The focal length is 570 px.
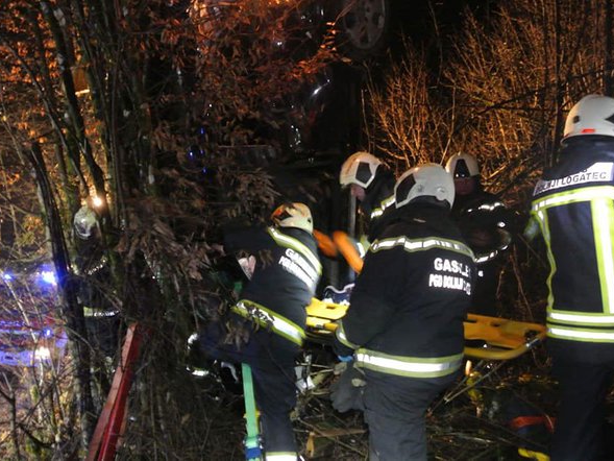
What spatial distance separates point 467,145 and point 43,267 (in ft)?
43.2

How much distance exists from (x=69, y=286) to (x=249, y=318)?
1156 mm

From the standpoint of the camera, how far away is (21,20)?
3689 mm

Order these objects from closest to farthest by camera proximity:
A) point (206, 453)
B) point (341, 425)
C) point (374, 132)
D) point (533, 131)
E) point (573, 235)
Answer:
point (573, 235), point (206, 453), point (341, 425), point (533, 131), point (374, 132)

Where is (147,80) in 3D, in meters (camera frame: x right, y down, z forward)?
(-0.99, -0.93, 3.48)

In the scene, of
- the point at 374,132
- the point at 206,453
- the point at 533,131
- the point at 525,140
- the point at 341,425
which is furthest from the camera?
the point at 374,132

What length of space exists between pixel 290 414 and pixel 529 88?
404 inches

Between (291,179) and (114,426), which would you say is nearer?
(114,426)

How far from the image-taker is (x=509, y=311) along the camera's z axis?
318 inches

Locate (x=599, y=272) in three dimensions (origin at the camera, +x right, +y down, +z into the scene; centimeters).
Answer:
(151, 22, 295)

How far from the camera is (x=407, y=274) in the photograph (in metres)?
2.91

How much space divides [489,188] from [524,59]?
5.95 meters

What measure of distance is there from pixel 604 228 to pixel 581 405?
0.93 metres

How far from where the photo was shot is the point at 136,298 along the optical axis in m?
3.42

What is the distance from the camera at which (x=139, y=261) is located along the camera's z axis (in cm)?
345

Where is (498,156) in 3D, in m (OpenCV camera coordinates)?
(4.74, -1.82, 14.11)

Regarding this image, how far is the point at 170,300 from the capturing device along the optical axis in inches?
139

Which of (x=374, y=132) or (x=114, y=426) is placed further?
(x=374, y=132)

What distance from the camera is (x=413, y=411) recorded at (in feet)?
9.92

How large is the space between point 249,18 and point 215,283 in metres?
1.82

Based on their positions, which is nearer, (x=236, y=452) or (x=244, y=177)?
(x=244, y=177)

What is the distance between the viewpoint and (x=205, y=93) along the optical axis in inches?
131

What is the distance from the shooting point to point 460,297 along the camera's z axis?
117 inches
